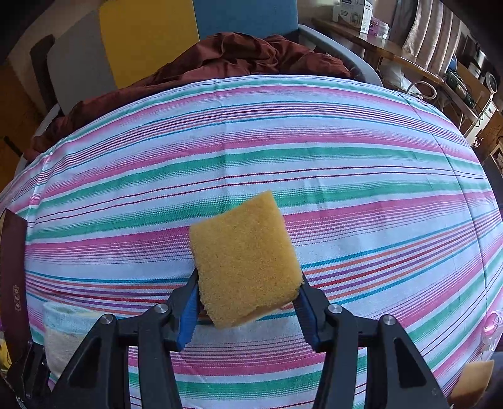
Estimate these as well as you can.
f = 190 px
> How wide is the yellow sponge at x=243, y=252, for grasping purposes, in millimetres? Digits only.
53
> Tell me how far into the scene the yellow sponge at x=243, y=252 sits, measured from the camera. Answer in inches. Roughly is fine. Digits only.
4
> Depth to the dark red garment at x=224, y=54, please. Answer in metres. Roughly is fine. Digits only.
0.30
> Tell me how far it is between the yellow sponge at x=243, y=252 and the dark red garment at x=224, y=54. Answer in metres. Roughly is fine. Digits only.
0.43
